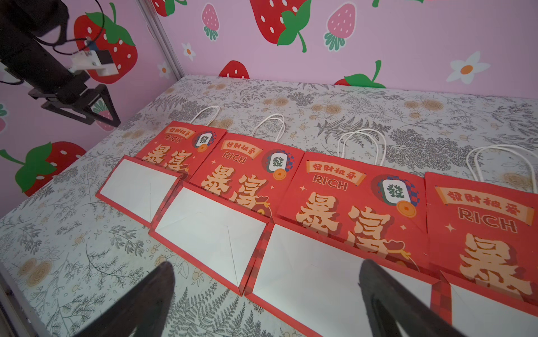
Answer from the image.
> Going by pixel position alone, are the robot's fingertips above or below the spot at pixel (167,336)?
above
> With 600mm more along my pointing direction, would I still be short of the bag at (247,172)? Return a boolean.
false
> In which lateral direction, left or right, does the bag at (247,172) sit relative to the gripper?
left
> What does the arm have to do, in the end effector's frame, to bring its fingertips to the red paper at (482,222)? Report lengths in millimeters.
right by 301; down by 96; forward by 141
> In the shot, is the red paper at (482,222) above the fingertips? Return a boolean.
true
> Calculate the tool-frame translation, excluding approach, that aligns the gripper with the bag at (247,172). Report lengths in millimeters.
left by 41; down by 101
